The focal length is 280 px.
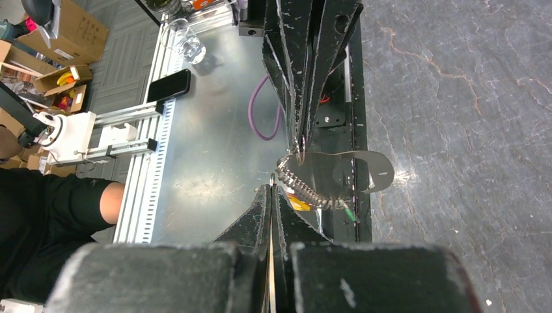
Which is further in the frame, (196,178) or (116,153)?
(116,153)

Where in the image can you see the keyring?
[306,192]

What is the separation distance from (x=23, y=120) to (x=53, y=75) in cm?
217.3

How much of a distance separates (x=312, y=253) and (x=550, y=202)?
0.530 meters

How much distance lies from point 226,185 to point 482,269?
47.2 cm

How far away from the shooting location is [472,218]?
16.64 inches

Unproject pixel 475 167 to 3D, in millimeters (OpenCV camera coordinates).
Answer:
(319, 17, 442)

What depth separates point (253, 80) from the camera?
0.680 meters

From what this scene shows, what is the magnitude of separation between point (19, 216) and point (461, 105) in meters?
1.192

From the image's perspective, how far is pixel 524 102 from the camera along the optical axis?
1.450 ft

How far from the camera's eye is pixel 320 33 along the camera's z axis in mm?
152

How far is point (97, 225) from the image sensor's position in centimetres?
88.7

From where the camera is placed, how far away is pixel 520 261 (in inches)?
15.22

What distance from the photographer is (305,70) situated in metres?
0.163

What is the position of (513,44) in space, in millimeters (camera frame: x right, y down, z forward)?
(408, -193, 475)

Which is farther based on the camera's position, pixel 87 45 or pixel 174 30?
pixel 87 45

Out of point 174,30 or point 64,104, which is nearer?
point 174,30

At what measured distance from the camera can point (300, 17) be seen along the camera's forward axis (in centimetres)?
14.7
